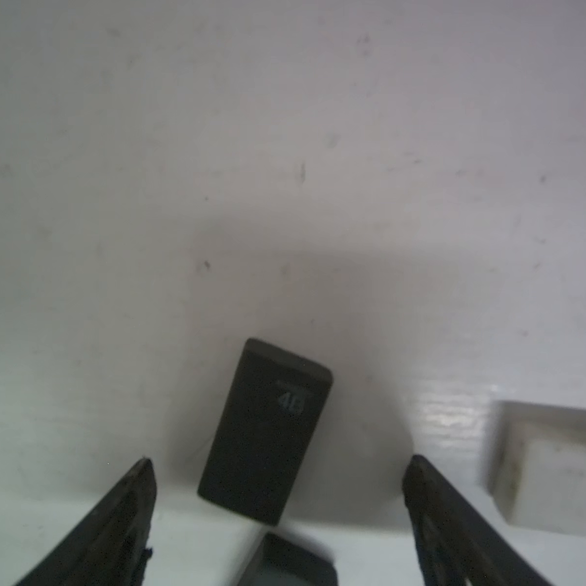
Query: Would the tool's pointing direction hit within 0.012 metres of the dark eraser located at 278,393? (Y/N)
Result: N.
Query: how far is the black eraser located at 282,564 away from the gripper tips
I need it in metres. Just the number.
Result: 0.024
